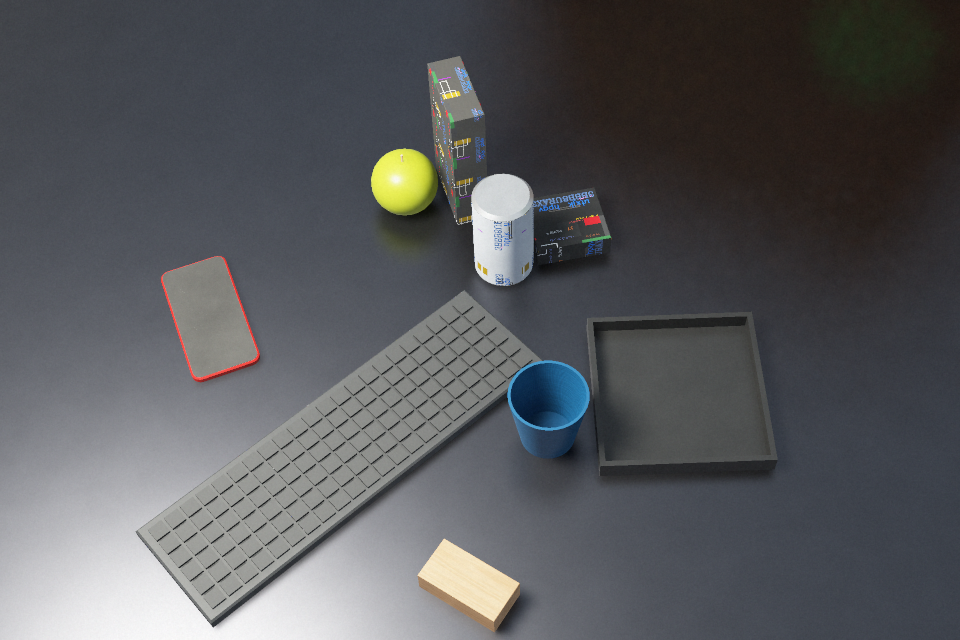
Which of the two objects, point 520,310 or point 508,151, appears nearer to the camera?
point 520,310

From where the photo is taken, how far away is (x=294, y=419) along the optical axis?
1373mm

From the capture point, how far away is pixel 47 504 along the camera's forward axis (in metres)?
1.341

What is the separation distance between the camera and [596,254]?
1.501 m

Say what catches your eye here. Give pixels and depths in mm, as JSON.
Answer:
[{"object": "can", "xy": [503, 229], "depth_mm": 1393}, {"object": "keyboard", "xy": [335, 457], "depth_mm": 1343}]

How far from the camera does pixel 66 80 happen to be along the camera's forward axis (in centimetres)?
168.7

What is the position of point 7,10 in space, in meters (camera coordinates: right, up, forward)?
(-0.631, 0.414, 1.766)

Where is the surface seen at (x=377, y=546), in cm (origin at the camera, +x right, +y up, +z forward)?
(-10.1, -22.3, 130.4)

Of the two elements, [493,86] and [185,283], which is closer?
[185,283]

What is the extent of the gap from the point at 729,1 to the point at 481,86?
357mm

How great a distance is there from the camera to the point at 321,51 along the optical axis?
1703 mm

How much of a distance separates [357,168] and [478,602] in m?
0.585

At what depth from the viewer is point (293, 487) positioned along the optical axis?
1.325 metres

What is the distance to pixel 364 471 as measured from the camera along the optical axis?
1.336 m

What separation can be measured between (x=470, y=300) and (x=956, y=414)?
0.525 metres

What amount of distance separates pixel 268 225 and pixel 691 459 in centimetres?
56.5

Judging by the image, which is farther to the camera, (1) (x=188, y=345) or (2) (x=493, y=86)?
(2) (x=493, y=86)

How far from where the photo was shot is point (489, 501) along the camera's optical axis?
4.358 feet
